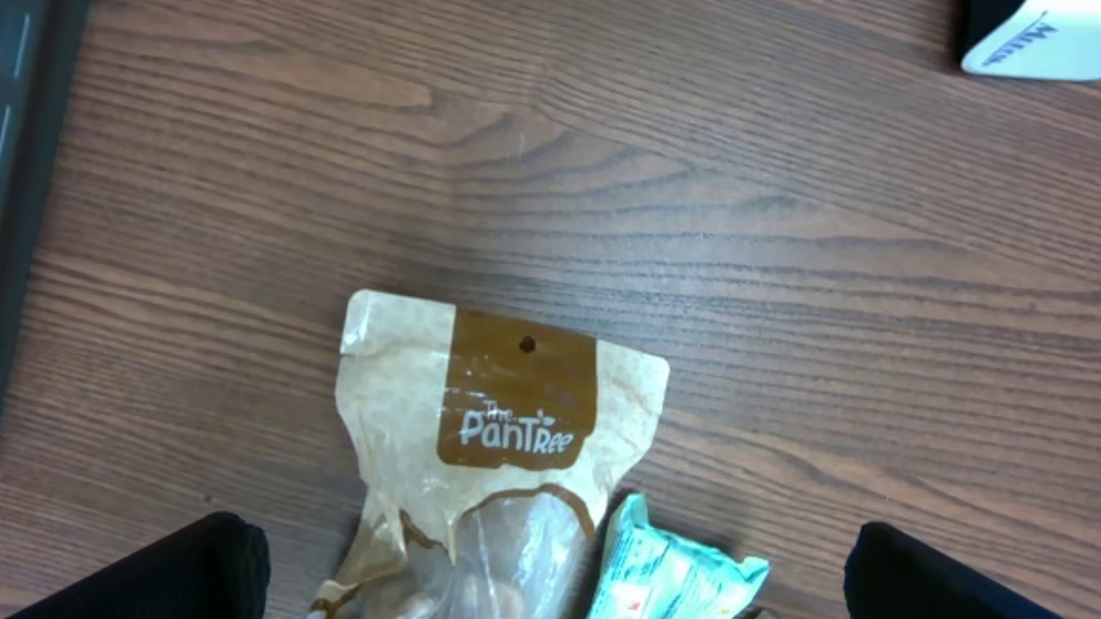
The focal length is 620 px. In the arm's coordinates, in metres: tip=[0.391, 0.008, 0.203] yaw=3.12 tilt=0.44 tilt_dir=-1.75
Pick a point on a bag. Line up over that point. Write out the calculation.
Bag: pixel (494, 416)
Going straight down, the gripper lands at: (519, 407)
Gap right in the picture ~ -0.010 m
Gap up in the picture ~ -0.003 m
Picture right, in the arm's axes = (cos(yaw), sin(yaw)) = (cos(3.12), sin(3.12)) = (-1.000, 0.022)
Picture up, in the arm's axes = (-sin(yaw), cos(yaw)) = (-0.022, -1.000)
Move = gap right * picture right + gap up * picture up = -0.010 * (-1.000, 0.022) + (-0.003) * (-0.022, -1.000) = (0.010, 0.003) m
Goal = tip + move = (0.391, 0.008) + (0.010, 0.003) = (0.401, 0.011) m
Distance to move = sqrt(0.010**2 + 0.003**2) = 0.010 m
Lined up before moving (within 0.02 m)? 0.010 < 0.02, so yes
